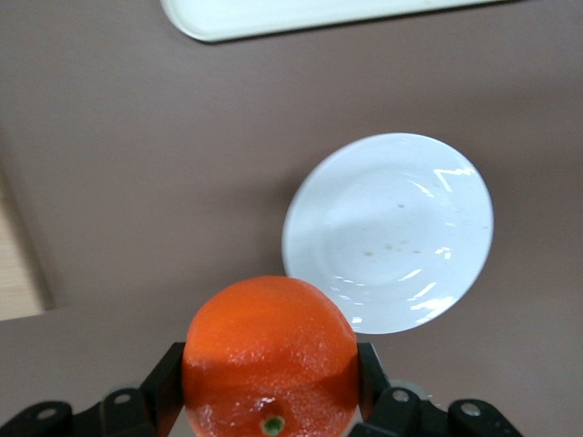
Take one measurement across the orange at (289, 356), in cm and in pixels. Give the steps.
True size ≈ 6.5 cm
Edge pixels: (183, 356), (356, 356)
Apparent size = 356 - 183 = 173 px
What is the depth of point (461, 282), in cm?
40.9
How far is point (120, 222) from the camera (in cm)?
36.8
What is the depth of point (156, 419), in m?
0.12
